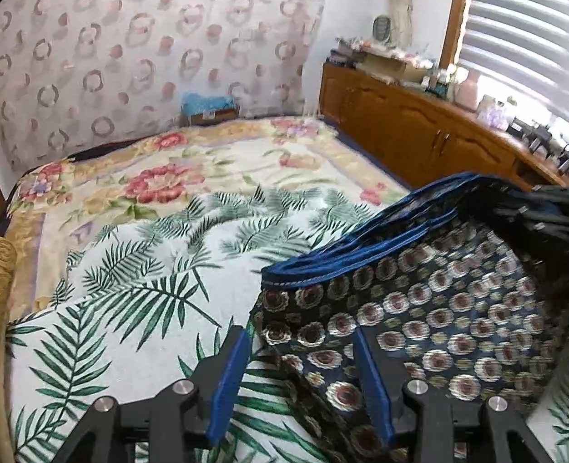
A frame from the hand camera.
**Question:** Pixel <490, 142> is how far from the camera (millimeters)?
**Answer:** 935 mm

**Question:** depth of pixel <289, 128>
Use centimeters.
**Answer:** 118.8 cm

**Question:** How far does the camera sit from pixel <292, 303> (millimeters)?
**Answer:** 150 mm

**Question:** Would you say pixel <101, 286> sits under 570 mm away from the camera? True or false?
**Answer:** true

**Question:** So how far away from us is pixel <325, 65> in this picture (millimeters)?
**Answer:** 1796 mm

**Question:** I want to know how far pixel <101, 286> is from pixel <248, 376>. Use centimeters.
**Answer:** 43.7 cm

